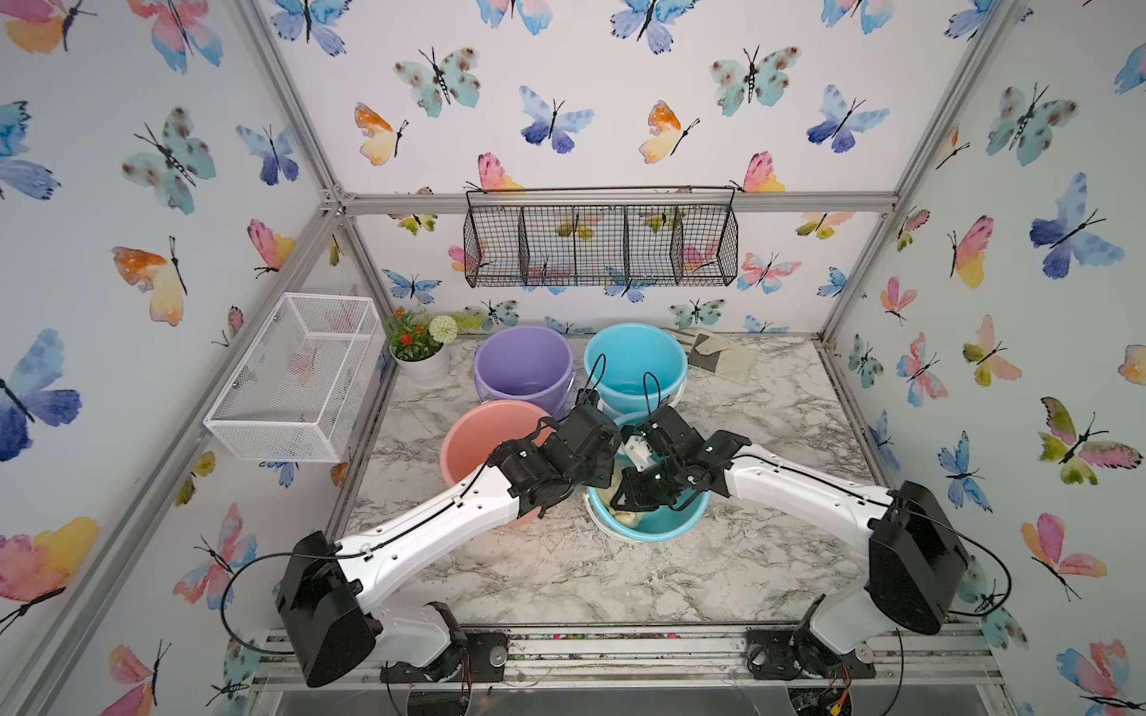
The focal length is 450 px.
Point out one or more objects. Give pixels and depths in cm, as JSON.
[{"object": "pink plastic bucket", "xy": [465, 435], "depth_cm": 83.7}, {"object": "beige patterned folded cloth", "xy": [709, 352], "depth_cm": 119.8}, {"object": "purple plastic bucket", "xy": [529, 360], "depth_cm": 95.2}, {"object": "potted flower plant", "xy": [420, 347], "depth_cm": 102.1}, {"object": "aluminium front rail", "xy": [532, 653], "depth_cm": 76.4}]
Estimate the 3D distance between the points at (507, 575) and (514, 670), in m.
0.15
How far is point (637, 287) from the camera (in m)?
1.16
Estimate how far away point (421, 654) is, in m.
0.60
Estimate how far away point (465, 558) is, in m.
0.86
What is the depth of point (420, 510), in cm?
46.9
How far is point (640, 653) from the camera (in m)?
0.77
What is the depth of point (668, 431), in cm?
65.6
